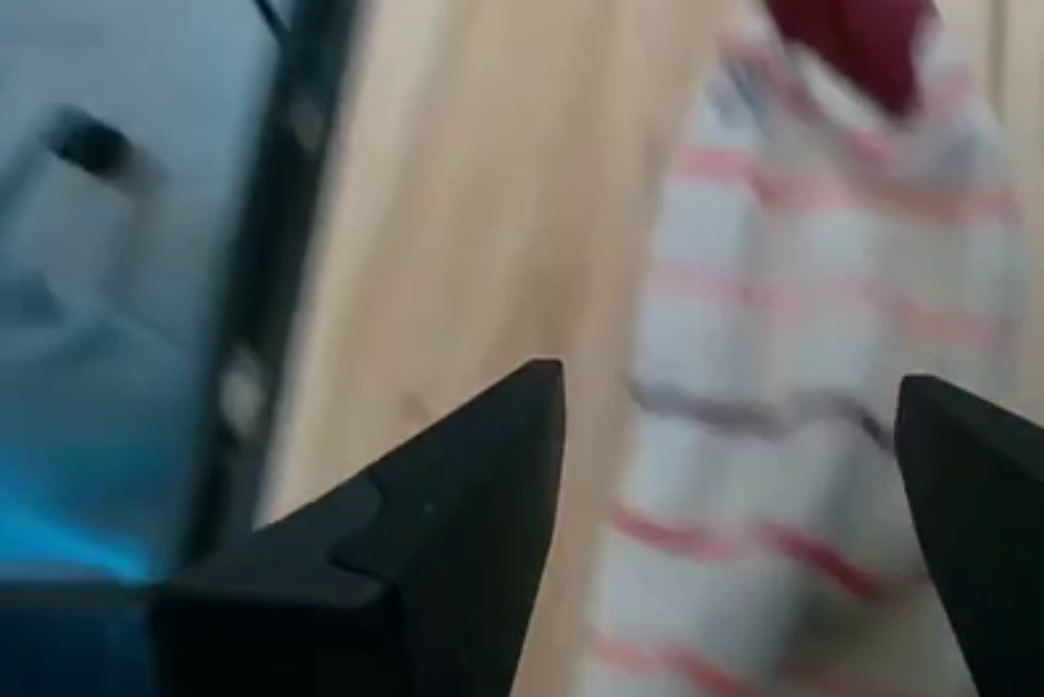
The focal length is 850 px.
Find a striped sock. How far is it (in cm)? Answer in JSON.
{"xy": [824, 372], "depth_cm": 14.8}
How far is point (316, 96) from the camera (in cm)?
17.3
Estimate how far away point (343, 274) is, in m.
0.16
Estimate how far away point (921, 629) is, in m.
0.14
